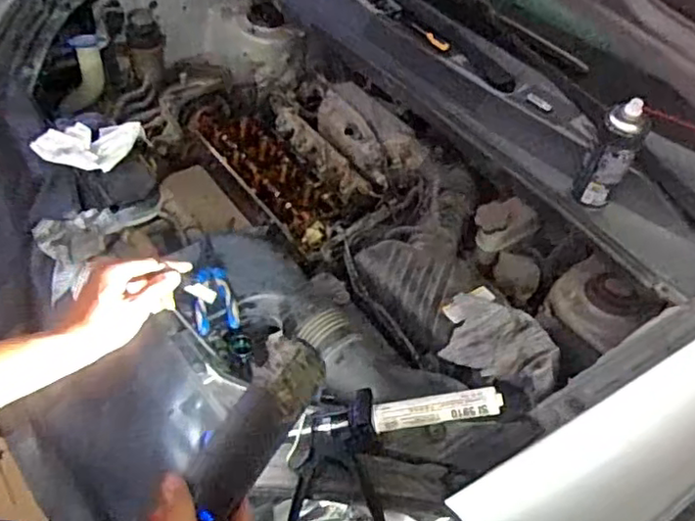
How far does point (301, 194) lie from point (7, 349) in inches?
32.17

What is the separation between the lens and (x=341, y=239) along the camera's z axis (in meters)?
1.177

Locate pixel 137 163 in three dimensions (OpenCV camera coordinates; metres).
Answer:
(-0.383, -0.178, 1.165)

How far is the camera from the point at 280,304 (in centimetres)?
96.2

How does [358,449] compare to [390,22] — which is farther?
[390,22]

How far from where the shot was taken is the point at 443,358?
98.5 cm

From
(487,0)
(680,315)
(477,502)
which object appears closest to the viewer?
(477,502)

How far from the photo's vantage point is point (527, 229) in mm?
1165

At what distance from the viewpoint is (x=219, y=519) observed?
0.572 meters

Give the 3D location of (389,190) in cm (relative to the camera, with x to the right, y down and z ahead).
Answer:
(8.9, -15.0, 136.5)

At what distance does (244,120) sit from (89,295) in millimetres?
929

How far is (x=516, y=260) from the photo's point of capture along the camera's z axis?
3.860ft

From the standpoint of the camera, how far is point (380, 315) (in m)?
1.080

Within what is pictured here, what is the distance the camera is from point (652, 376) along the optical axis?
0.793m

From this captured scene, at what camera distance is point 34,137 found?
1145 millimetres

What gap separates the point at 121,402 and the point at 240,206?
615 millimetres

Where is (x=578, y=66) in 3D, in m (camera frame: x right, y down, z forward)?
(0.411, -0.347, 1.140)

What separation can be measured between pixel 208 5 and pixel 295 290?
106.6 centimetres

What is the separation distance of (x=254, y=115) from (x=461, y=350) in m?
0.886

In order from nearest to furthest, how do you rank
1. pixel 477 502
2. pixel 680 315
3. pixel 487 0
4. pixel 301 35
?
pixel 477 502, pixel 680 315, pixel 487 0, pixel 301 35

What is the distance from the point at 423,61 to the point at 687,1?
0.516m

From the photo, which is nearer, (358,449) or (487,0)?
(358,449)

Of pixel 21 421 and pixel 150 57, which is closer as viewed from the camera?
pixel 21 421
